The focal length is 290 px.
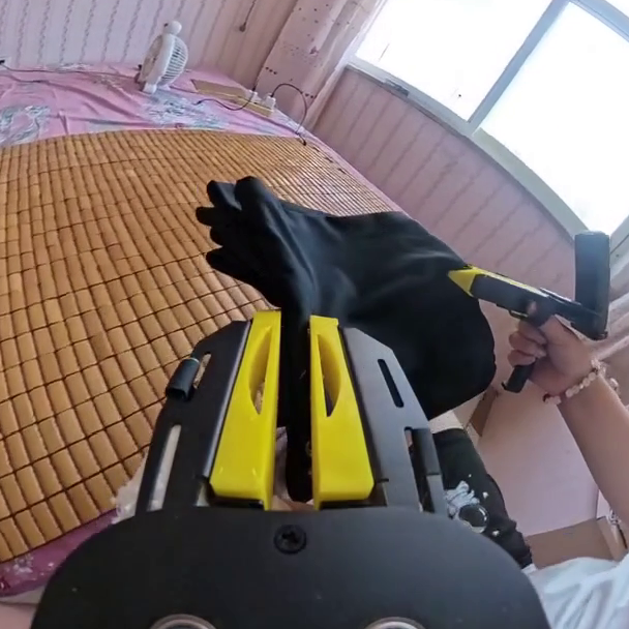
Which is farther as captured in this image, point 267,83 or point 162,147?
point 267,83

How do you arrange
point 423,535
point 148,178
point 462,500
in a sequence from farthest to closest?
point 148,178, point 462,500, point 423,535

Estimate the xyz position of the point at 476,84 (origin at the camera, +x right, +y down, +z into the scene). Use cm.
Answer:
(107.3, -147.8, 136.2)

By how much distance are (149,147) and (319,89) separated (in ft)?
5.14

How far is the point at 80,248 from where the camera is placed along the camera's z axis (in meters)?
0.43

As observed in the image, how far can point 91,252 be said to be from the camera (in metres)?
0.44

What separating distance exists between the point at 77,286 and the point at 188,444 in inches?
19.45

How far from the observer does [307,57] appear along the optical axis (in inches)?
67.29

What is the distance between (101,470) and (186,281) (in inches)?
13.49

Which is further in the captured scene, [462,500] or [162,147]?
[162,147]

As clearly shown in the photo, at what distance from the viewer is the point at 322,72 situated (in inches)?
63.63

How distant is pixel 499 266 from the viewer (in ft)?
5.09

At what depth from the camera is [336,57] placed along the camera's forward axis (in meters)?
1.53

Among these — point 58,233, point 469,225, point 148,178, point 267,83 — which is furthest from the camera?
point 267,83

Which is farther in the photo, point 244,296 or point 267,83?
point 267,83

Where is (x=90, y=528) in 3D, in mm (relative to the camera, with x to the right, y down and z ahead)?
(-261, 256, 222)

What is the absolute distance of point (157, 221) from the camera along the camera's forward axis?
555 mm

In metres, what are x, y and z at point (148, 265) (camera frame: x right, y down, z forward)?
(-0.307, -0.091, 0.481)

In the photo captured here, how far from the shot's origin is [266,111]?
4.364 ft

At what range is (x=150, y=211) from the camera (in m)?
0.56

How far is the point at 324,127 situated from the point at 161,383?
7.297 ft

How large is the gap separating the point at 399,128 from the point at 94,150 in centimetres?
175.7

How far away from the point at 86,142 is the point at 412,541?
1.05m
